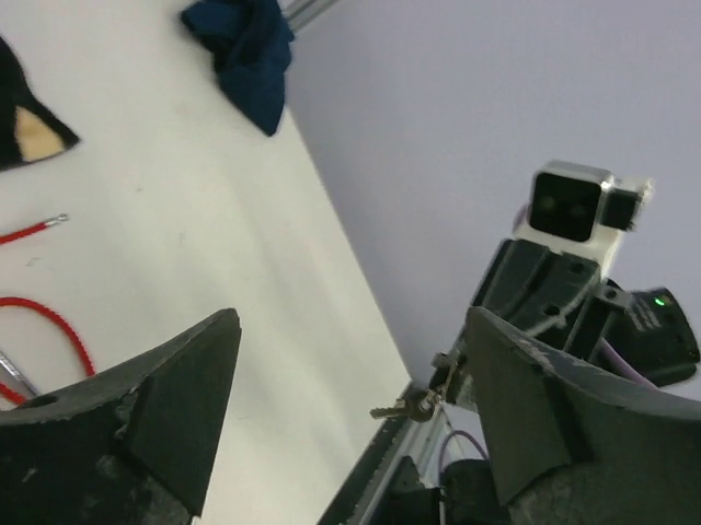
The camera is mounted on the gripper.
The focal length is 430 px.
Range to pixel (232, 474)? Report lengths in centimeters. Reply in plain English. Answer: The photo places pixel (232, 474) at a depth of 35.4 centimetres.
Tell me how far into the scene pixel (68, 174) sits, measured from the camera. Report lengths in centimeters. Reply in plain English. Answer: By my estimate, pixel (68, 174) is 33.3 centimetres from the camera.
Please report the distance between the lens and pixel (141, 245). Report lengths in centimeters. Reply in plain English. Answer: Pixel (141, 245) lies at roughly 36.7 centimetres from the camera.
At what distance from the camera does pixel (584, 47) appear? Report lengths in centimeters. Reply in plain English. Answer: The z-distance from the camera to pixel (584, 47) is 61.8 centimetres.
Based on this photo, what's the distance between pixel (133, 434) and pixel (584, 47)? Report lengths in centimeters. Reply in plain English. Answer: As the crow flies, pixel (133, 434) to pixel (584, 47) is 74.1 centimetres.
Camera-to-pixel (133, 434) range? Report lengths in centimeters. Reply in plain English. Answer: By my estimate, pixel (133, 434) is 7.9 centimetres from the camera.
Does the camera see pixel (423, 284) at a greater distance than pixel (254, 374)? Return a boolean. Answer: true
